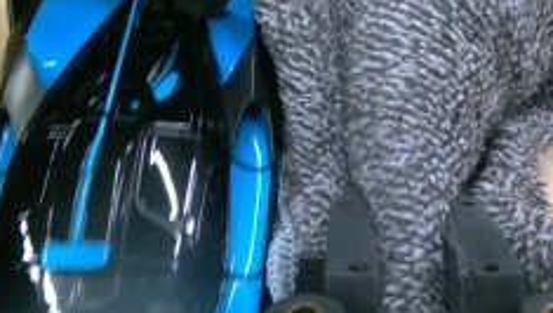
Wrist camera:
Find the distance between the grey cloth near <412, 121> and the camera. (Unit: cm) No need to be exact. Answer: about 8 centimeters
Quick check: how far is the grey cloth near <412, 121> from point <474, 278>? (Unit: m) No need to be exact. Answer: about 0.03 meters
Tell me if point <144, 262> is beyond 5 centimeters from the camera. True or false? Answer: true
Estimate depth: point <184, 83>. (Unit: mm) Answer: about 115 millimeters
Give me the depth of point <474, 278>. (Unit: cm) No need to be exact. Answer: about 7 centimeters
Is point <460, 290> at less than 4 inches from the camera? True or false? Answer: true
